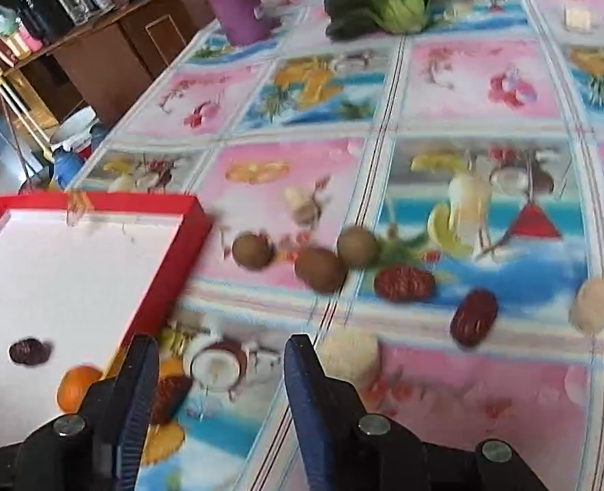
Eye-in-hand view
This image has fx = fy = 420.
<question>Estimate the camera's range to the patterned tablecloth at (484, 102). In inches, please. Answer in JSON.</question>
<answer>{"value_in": 11.1}</answer>
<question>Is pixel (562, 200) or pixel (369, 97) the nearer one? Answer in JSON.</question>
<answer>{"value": "pixel (562, 200)"}</answer>
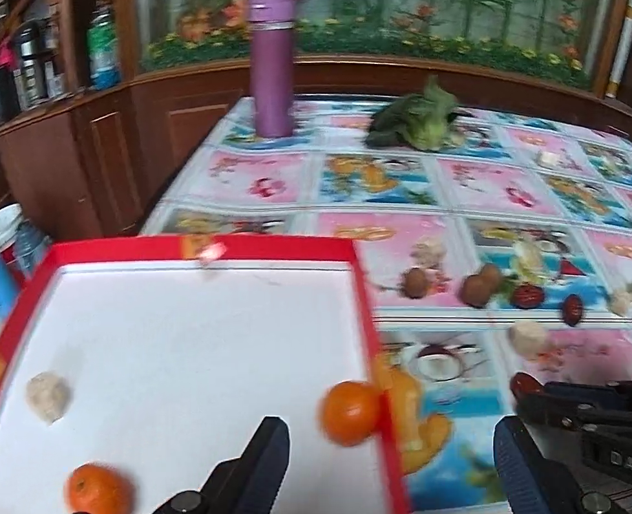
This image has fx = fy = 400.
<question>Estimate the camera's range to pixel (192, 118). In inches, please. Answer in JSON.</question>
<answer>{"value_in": 53.4}</answer>
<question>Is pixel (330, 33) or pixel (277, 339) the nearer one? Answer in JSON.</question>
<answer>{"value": "pixel (277, 339)"}</answer>
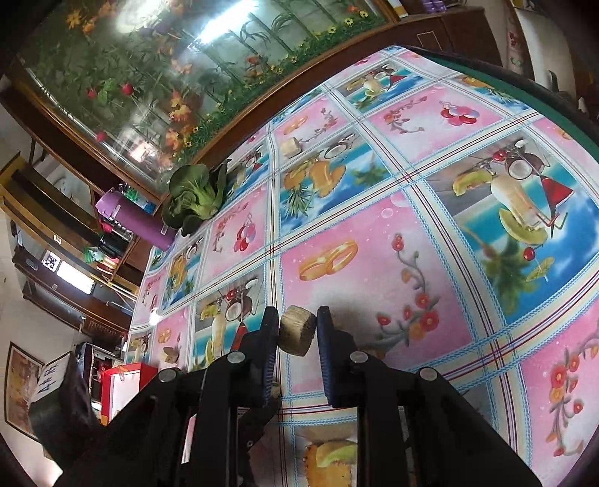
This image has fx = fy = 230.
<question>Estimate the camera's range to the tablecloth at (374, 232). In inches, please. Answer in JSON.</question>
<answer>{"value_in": 6.7}</answer>
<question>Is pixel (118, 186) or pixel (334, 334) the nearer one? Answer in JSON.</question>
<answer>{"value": "pixel (334, 334)"}</answer>
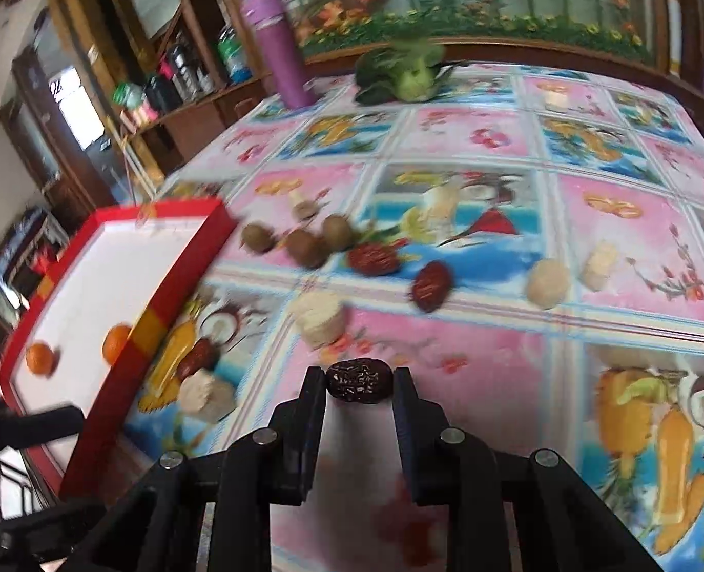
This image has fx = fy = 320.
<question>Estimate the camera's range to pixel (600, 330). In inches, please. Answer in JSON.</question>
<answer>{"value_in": 4.8}</answer>
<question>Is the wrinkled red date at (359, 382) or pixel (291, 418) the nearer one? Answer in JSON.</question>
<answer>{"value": "pixel (291, 418)"}</answer>
